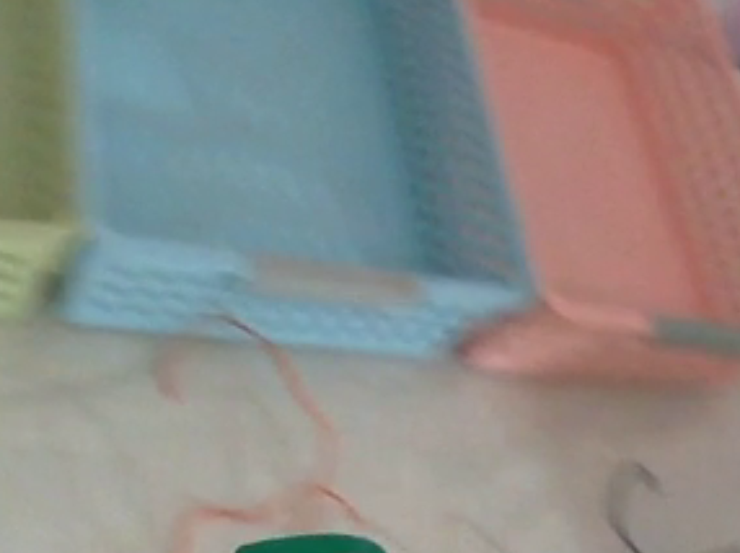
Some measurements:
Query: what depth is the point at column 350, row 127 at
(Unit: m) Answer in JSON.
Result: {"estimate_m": 0.584}
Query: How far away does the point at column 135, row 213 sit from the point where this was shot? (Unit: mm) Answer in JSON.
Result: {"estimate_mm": 487}
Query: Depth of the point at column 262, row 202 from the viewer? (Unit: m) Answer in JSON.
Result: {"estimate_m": 0.526}
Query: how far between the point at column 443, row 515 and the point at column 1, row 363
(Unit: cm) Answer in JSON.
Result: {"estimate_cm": 21.5}
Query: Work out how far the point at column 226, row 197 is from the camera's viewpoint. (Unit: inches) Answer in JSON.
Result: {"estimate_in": 20.4}
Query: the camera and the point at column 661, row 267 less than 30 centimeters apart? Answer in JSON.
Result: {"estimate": false}
